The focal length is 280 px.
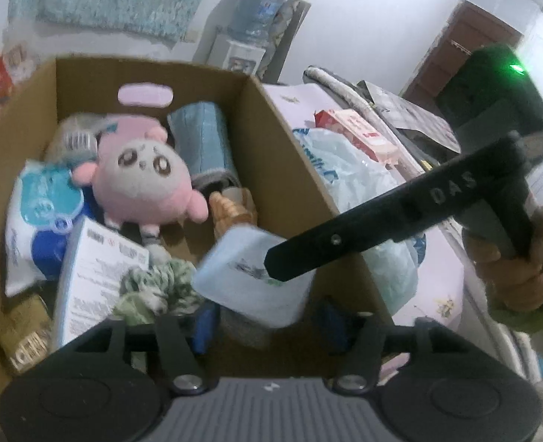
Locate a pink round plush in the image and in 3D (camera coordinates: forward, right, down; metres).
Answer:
(145, 179), at (0.223, -0.109, -0.037)

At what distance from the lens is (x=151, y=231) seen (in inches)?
9.52

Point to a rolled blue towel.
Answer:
(204, 145)

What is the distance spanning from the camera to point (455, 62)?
6.841 ft

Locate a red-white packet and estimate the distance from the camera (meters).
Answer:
(357, 134), 0.546 meters

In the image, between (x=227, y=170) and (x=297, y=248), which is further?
(x=227, y=170)

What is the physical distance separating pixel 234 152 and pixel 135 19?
1617mm

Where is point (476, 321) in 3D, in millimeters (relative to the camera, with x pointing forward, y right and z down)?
(442, 434, 205)

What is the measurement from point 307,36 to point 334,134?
1.936m

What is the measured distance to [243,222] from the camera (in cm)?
27.2

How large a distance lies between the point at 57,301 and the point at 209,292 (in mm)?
111

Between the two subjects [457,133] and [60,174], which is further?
[60,174]

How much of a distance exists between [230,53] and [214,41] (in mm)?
241

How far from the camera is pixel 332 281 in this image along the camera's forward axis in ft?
0.651

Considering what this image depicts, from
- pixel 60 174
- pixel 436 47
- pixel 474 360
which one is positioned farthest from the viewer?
pixel 436 47

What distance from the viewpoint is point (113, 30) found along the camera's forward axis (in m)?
1.209

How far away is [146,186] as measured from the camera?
8.80 inches

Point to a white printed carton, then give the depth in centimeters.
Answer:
(96, 276), 16.5 centimeters

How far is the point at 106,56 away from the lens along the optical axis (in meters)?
0.267

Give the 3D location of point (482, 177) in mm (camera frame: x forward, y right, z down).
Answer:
(100, 96, -21)

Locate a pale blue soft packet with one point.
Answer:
(253,280)

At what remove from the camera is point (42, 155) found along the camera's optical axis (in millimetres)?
247

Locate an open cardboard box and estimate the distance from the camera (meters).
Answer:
(279, 149), 0.276 meters
